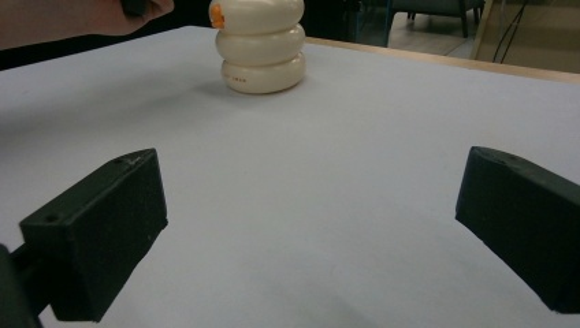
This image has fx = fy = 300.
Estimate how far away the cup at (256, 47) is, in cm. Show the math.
Physical size: about 9.2 cm
Endpoints: (216, 47), (301, 47)
Size in the image = 301 - 216 = 85 px
Depth = focal length * physical size / size in the image = 300 * 9.2 / 85 = 32.5 cm
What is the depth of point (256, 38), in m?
0.303
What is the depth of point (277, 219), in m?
0.185
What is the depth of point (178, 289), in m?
0.151
